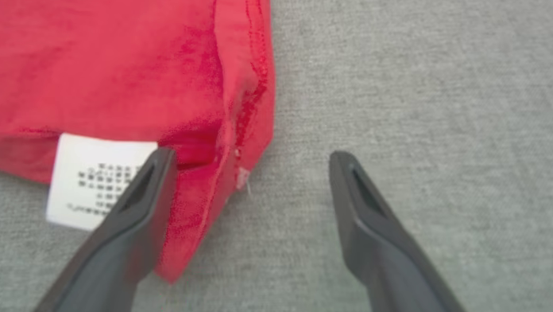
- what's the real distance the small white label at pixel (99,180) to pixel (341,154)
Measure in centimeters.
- 6 centimeters
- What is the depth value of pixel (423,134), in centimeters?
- 13 centimeters
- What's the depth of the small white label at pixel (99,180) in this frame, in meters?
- 0.10 meters
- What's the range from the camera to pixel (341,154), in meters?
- 0.10 meters
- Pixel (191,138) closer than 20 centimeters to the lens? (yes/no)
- yes
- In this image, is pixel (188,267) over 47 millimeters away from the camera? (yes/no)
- yes
